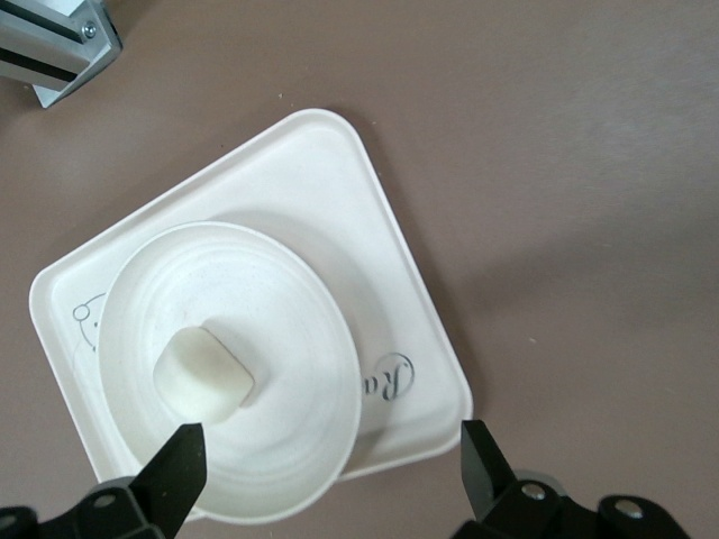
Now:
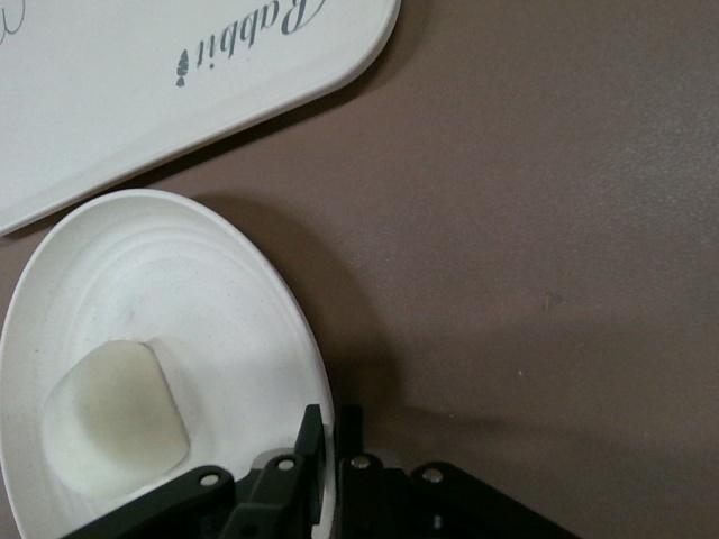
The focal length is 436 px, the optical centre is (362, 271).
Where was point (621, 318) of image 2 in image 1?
out of view
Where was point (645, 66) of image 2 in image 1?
[619, 441]
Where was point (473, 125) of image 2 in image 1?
[527, 465]
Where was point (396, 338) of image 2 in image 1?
out of view
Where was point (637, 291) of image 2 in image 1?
out of view
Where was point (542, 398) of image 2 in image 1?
out of view
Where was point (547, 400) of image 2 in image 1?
out of view
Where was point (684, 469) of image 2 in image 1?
out of view
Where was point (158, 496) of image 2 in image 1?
on the gripper
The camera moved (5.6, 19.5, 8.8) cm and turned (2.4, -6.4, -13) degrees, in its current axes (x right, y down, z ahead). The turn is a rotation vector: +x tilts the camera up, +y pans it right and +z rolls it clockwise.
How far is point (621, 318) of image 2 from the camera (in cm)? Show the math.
Same point in image 1: out of view, so can't triangulate
Depth by eye: about 12.8 cm
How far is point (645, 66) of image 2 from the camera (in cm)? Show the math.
Same point in image 1: (619, 441)
Lens distortion: small
Corrected for the turn = (619, 441) rotated by (-2.4, 6.4, 13) degrees = (643, 540)
Shift in y = 540 - 66 = 474 px
Pixels from centre = 540 - 271 = 269 px
Depth = (focal length * move down - pixels from centre * move ahead) / shift = (436 * 19.5 - 269 * 8.8) / 474 = (8502 - 2367.2) / 474 = 6134.8 / 474 = 12.9 cm
